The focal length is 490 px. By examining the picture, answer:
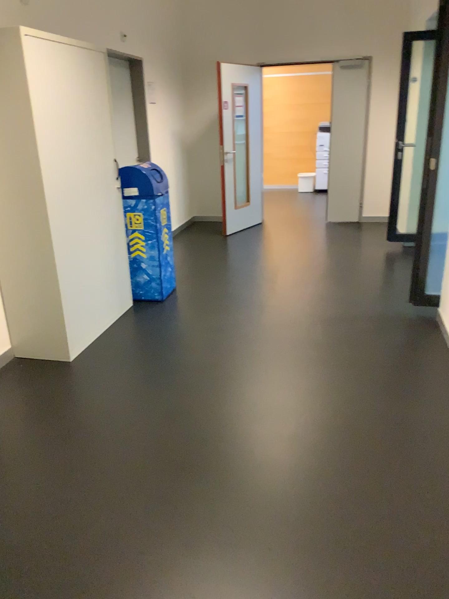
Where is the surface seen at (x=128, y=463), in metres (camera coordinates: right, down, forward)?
(-0.42, 0.75, 2.18)

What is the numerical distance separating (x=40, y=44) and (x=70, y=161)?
0.64 m

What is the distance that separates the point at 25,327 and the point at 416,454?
237 centimetres

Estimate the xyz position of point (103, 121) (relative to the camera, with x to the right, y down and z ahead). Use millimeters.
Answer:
(-804, -1141, 3297)

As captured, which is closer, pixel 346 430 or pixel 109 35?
pixel 346 430

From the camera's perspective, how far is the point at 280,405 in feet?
8.46

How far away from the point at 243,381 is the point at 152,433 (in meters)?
0.65

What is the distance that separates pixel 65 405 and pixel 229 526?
1225 millimetres

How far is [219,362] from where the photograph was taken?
3045mm

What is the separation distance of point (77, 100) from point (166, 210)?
122cm

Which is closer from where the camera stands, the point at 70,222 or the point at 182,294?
the point at 70,222

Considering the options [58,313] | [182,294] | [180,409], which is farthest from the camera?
[182,294]

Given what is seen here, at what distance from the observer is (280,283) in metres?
4.39

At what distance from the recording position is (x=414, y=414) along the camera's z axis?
2455mm

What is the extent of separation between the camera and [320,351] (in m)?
3.14

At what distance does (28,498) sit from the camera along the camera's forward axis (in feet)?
6.53

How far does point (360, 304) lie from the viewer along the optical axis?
12.6ft

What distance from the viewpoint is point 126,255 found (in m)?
3.98

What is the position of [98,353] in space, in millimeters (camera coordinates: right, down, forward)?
(-817, 394, 3227)

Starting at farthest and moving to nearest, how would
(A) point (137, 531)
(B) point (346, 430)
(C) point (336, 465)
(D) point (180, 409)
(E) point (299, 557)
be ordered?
(D) point (180, 409) > (B) point (346, 430) > (C) point (336, 465) > (A) point (137, 531) > (E) point (299, 557)

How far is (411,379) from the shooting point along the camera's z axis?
2.77 m

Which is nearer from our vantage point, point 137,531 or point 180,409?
point 137,531

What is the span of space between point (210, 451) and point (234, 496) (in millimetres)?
298
